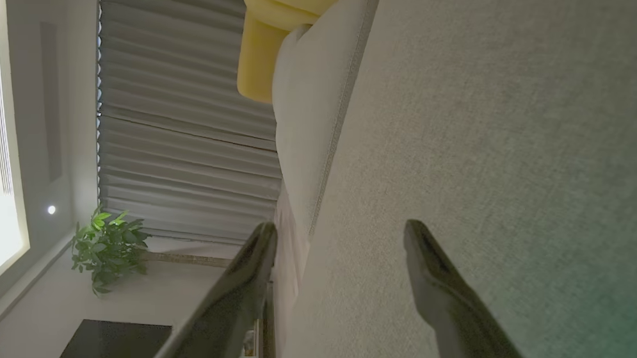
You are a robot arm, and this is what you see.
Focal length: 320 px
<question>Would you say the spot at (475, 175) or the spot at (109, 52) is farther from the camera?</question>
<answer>My answer is the spot at (109, 52).</answer>
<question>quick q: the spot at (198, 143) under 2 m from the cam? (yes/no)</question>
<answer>No.</answer>
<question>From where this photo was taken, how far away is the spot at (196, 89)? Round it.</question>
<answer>It's 3.6 m away.</answer>
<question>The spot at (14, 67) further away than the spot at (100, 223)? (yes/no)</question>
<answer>No.</answer>
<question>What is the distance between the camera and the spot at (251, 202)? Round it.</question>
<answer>Depth: 4.1 m.</answer>
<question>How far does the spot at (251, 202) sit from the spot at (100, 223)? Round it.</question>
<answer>It comes to 1.6 m.</answer>
